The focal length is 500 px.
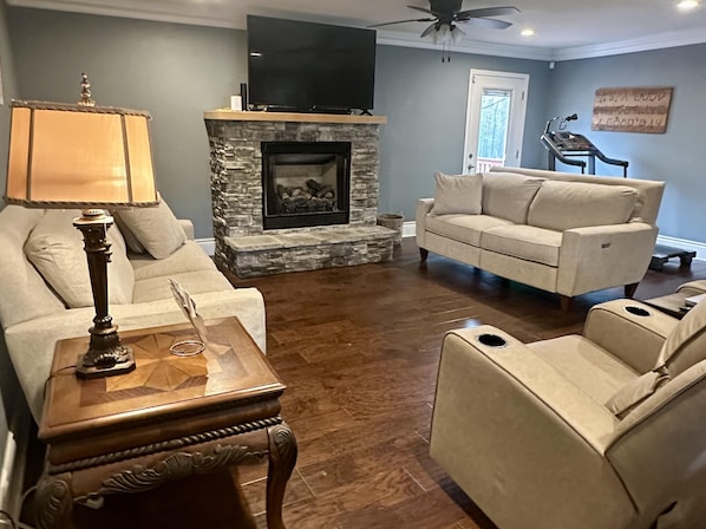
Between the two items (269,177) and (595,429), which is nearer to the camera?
(595,429)

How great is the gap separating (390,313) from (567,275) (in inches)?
51.9

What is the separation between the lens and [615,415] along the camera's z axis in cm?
132

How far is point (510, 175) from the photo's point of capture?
4.88 metres

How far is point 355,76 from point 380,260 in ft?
6.18

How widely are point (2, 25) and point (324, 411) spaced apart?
359 cm

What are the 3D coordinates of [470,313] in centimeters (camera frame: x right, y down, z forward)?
(87, 36, 370)

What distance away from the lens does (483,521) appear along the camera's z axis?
1750 millimetres

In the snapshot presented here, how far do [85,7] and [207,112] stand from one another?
4.10ft

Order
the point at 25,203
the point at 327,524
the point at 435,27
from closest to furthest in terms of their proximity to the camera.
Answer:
the point at 25,203 < the point at 327,524 < the point at 435,27

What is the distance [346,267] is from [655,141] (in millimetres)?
3893

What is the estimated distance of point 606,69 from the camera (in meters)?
6.18

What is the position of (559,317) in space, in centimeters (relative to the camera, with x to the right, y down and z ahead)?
(152, 39, 371)

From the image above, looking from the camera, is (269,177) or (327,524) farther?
(269,177)

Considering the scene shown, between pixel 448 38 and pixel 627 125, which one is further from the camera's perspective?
pixel 627 125

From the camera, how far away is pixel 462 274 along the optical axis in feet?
15.4

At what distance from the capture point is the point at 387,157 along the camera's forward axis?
5.96m

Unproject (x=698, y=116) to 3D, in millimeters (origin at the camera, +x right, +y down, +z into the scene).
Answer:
(3658, -1570, 5299)

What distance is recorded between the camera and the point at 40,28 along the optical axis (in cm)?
414

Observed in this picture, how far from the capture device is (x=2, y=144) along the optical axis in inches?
110

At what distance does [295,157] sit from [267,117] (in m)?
0.61

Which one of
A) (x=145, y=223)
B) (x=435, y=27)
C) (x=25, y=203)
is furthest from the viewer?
(x=435, y=27)

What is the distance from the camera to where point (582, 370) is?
1.85m
